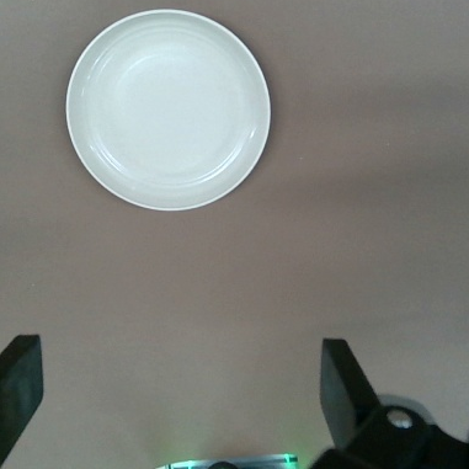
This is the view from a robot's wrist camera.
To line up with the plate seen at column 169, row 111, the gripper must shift left.
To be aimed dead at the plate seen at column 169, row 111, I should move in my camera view up.
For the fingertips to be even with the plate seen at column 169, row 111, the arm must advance 13 inches.
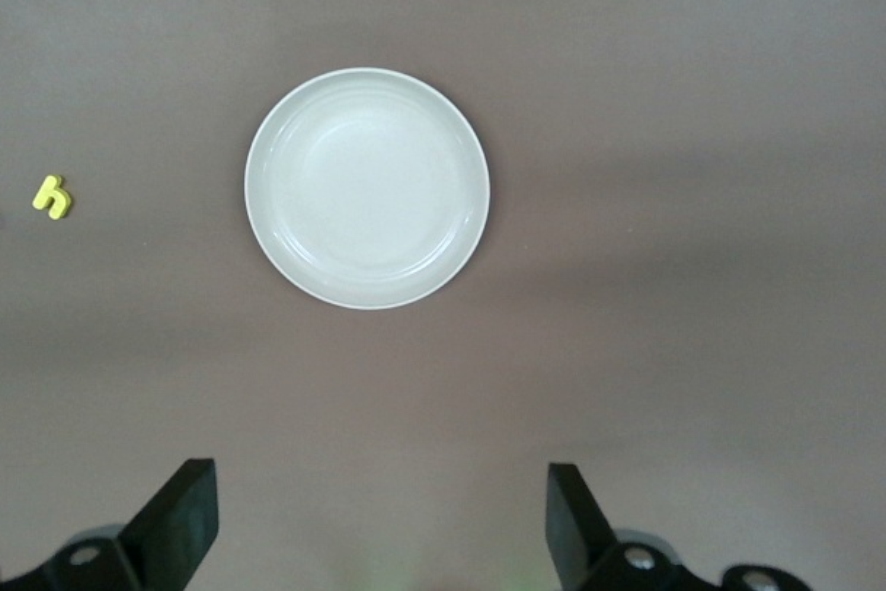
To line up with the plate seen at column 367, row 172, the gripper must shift left.
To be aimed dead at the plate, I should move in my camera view up.
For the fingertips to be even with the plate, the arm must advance 13 inches.
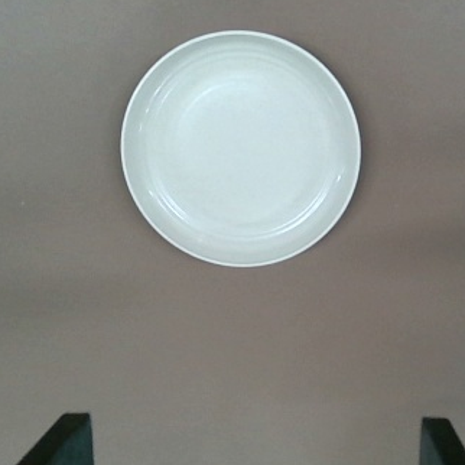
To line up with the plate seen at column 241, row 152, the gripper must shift left.
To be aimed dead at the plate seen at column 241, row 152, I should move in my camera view up.
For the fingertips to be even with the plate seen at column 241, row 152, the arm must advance 13 inches.
